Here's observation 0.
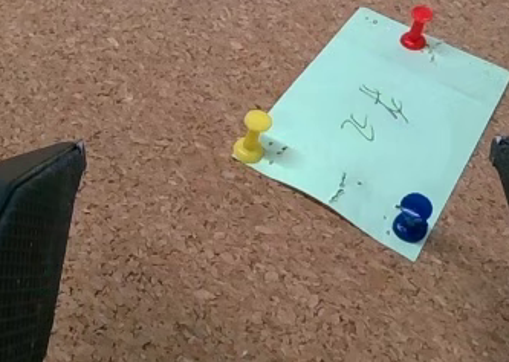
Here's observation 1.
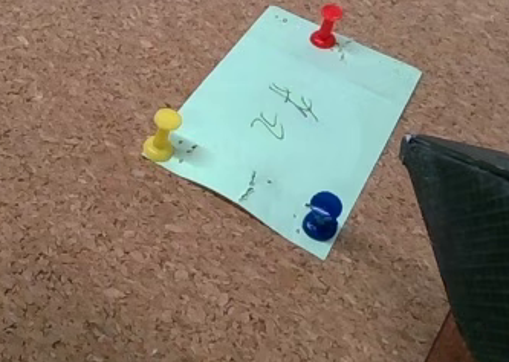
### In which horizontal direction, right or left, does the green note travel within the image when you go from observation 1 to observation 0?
right

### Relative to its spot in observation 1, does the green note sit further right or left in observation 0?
right

